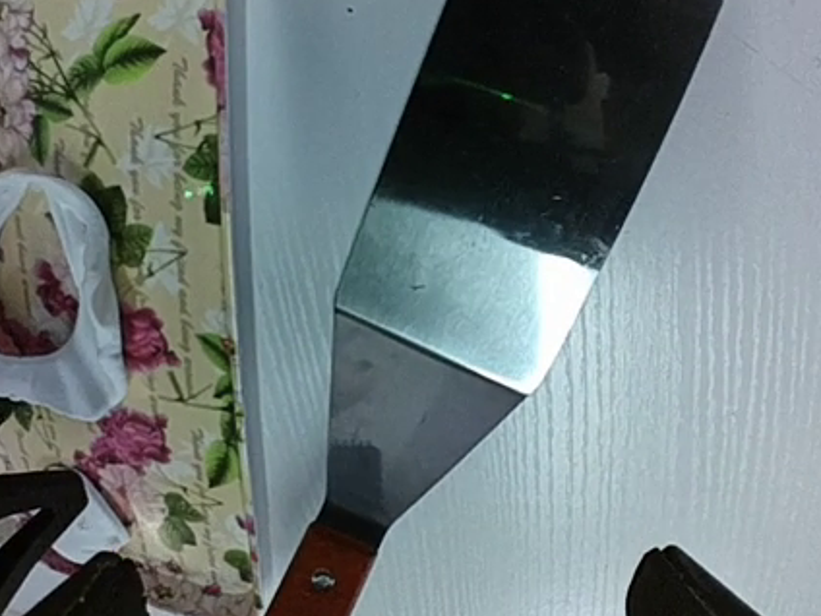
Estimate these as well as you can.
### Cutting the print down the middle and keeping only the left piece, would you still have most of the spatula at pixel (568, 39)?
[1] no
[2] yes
[1] no

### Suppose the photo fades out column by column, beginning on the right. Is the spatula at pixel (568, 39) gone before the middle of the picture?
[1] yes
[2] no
[1] yes

